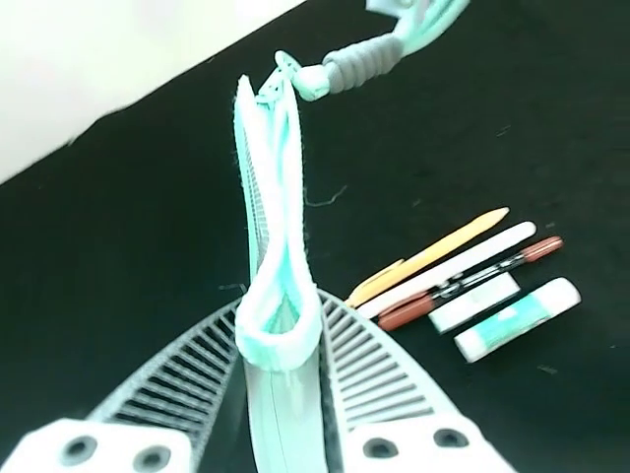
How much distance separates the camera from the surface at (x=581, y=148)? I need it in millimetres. I'd say 358 millimetres.
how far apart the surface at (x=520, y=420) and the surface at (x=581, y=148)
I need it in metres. Roughly 0.216 metres in a straight line.
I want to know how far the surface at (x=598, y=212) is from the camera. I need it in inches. Its depth is about 13.2 inches.
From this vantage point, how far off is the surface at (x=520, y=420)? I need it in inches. 11.7 inches.
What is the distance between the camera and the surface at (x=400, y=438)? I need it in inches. Roughly 3.0 inches from the viewpoint.
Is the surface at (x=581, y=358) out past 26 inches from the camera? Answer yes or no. no
